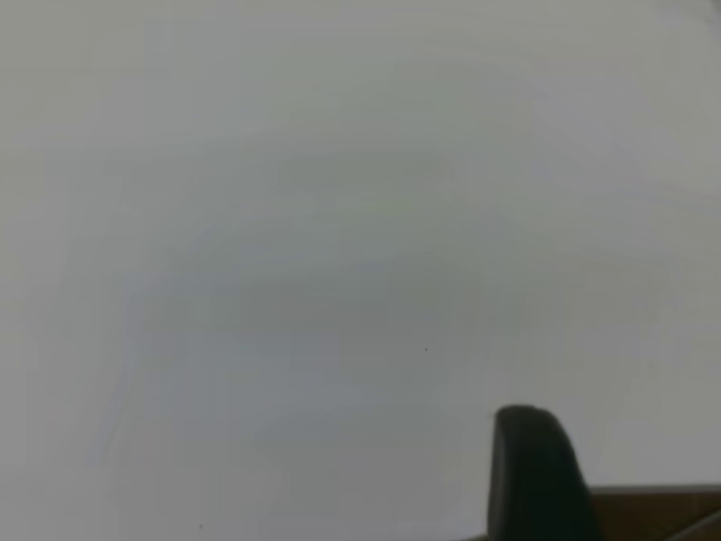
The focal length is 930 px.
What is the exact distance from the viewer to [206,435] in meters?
0.48

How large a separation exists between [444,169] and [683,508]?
979 millimetres

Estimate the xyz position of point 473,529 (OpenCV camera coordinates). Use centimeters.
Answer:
(5.5, 12.8, 46.3)

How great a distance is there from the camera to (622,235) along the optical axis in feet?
1.74

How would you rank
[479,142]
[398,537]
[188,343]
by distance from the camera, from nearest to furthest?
[398,537], [188,343], [479,142]

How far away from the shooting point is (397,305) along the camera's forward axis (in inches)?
20.20

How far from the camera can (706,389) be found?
0.49 meters

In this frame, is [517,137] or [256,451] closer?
[256,451]

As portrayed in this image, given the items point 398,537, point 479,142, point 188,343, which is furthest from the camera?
point 479,142

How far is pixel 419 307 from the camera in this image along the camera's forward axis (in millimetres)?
512

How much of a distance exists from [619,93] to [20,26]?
1.240ft

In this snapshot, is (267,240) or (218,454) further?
(267,240)

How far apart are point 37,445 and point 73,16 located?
280 millimetres

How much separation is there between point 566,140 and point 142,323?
0.878 ft

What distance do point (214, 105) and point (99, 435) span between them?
0.21m

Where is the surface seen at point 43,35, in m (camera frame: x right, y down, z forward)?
(-0.201, -0.150, 0.594)

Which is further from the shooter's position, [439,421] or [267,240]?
[267,240]

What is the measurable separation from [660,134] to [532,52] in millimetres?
93

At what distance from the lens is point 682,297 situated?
20.19 inches

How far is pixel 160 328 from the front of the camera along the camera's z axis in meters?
0.51

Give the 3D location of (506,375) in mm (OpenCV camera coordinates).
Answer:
(77, 56, 496)

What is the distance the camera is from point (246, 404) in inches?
19.33

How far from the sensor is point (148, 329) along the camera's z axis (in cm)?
50.9
